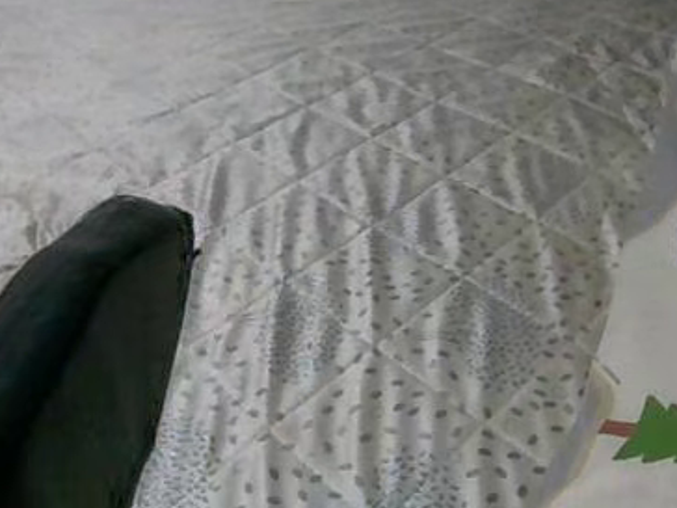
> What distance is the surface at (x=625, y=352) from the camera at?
Around 39.8 cm
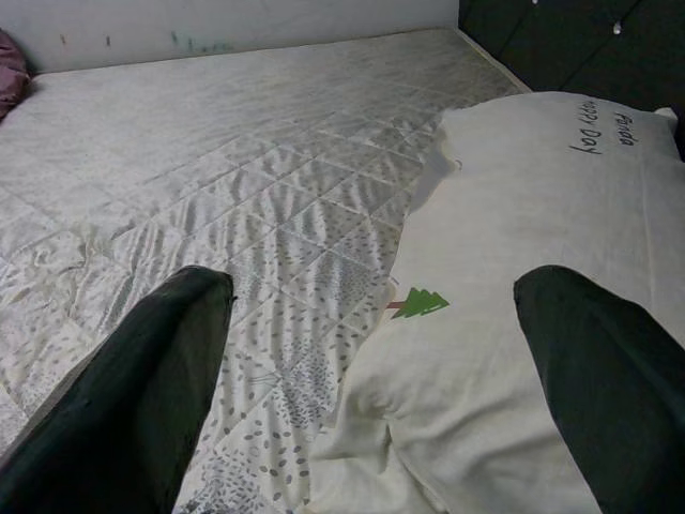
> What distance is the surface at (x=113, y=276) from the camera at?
Around 61.8 cm
